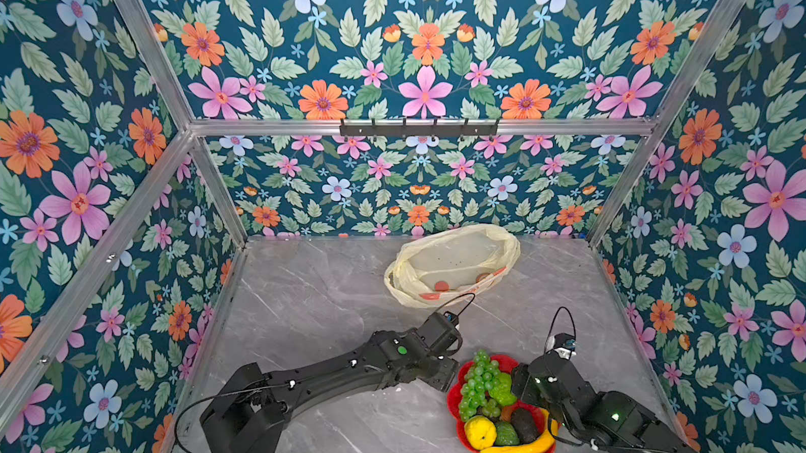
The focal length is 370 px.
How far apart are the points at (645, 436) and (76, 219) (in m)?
0.973
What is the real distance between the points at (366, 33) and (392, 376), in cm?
70.8
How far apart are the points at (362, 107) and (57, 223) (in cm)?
65.6
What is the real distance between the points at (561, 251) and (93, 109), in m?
1.238
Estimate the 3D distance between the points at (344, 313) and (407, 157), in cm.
47.6
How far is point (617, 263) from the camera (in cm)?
115.7
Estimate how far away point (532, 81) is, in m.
0.871
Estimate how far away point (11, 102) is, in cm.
54.3
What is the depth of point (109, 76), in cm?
71.8
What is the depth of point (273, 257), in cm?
118.9
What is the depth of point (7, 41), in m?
0.535
